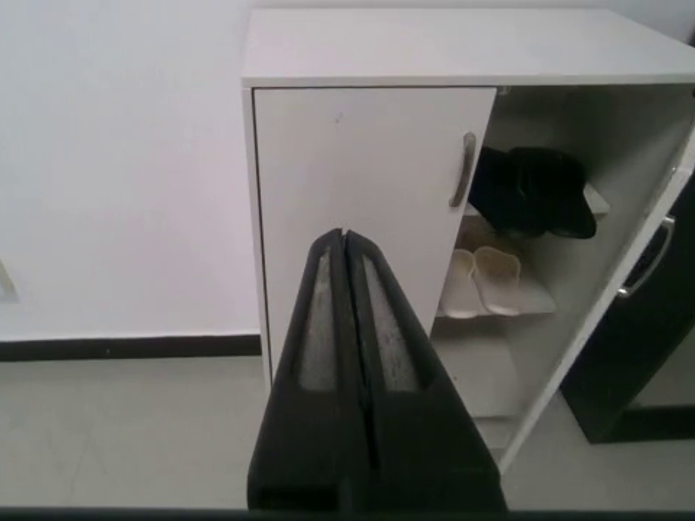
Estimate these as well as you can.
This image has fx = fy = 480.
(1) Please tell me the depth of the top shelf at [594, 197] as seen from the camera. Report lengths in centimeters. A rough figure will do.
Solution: 64 centimeters.
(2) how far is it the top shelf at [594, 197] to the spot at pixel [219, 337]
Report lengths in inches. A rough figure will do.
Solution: 28 inches.
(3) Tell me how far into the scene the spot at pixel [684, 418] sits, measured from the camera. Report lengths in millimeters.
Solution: 934 millimeters.
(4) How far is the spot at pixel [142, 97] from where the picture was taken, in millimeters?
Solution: 632 millimeters.
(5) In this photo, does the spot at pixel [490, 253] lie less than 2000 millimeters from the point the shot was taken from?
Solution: Yep.
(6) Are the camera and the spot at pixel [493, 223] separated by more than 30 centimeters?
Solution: Yep.
